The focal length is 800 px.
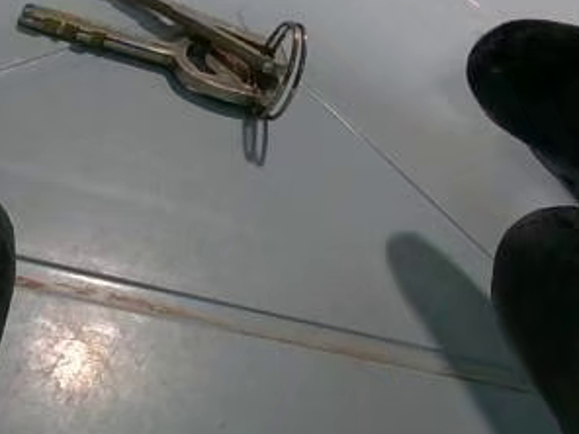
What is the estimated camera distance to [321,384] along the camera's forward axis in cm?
12.3

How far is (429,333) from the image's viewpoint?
14.1cm

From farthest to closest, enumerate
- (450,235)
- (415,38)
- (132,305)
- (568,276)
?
(415,38) → (450,235) → (132,305) → (568,276)

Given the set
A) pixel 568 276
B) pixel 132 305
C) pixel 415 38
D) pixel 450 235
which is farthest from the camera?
pixel 415 38

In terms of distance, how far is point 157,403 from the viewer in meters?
0.108

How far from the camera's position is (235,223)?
14.0 cm

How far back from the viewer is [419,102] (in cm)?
19.9

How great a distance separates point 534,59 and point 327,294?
50 mm

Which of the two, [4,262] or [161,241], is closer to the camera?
[4,262]

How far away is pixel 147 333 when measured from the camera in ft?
0.378

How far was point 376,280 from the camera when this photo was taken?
145 mm

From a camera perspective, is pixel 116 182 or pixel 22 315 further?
pixel 116 182

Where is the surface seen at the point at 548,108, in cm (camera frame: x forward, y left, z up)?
(12.6, -4.0, 1.7)

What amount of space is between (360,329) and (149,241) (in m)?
0.038

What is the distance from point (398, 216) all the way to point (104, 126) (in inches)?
2.40

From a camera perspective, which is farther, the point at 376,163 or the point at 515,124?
the point at 376,163

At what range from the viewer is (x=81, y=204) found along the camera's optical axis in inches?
5.00

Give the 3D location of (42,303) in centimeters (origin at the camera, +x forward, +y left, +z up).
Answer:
(11.0, 3.5, -1.2)

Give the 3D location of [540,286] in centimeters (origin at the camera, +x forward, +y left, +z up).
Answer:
(9.4, -2.9, -0.8)

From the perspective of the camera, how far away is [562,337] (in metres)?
0.091

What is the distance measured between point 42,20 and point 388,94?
8.6 centimetres
